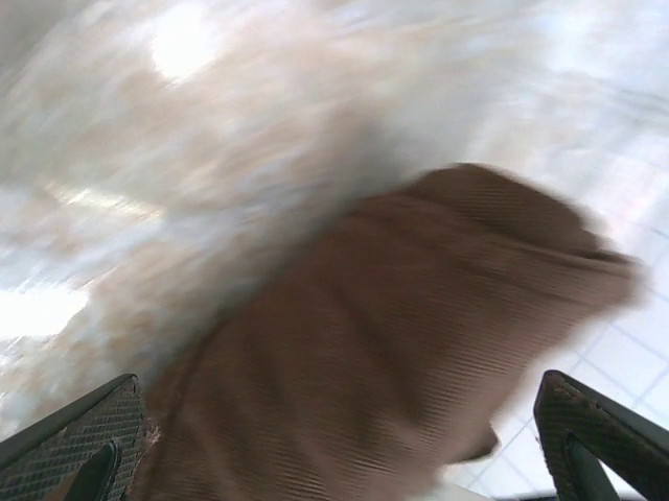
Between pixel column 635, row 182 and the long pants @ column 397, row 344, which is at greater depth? Pixel column 635, row 182 is more distant.
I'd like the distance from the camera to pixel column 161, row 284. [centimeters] 13.1 cm.
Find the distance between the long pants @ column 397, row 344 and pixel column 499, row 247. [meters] That's roughly 0.040 m.
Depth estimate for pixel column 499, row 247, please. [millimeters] Close to 115 mm.
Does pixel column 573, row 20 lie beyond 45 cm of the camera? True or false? false
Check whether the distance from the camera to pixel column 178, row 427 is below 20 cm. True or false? true
